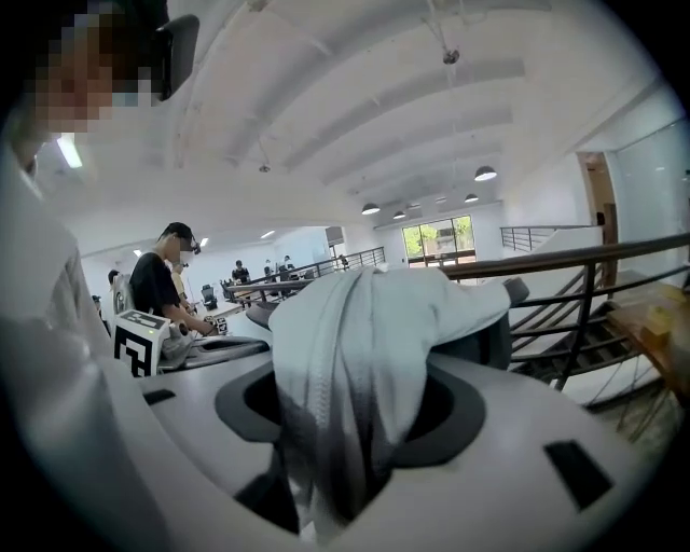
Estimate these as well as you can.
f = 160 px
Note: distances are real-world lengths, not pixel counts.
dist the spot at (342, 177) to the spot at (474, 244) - 19.0 ft
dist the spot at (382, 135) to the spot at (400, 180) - 7.3 ft
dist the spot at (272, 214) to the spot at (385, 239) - 16.2 ft
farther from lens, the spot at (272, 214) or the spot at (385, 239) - the spot at (385, 239)
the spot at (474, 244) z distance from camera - 18.6 ft
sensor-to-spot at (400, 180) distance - 16.7 ft
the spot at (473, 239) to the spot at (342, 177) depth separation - 3.1 ft
